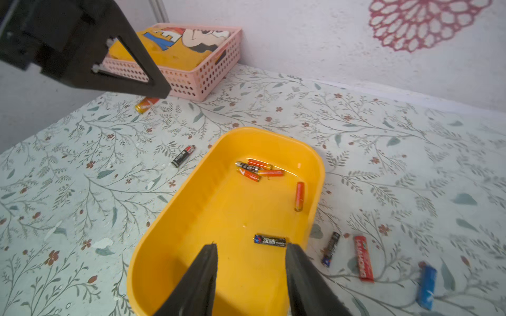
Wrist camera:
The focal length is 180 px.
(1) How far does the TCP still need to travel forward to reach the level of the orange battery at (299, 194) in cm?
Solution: 15.7 centimetres
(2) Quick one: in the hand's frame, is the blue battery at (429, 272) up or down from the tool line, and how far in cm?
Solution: down by 11.6 centimetres
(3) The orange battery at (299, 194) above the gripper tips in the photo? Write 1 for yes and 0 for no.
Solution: 1
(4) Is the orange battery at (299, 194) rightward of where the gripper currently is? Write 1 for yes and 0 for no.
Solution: 1
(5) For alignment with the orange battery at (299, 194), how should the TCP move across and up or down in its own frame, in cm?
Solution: right by 7.3 centimetres / down by 8.5 centimetres
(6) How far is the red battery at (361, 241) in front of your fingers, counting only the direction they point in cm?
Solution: 9.3 centimetres
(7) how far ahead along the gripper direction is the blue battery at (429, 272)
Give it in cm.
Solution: 6.4 centimetres
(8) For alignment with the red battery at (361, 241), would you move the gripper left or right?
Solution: right
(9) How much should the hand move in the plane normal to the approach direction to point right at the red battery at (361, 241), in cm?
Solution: right by 13.9 centimetres / down by 10.5 centimetres
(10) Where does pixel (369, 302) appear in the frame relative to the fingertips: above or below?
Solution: below
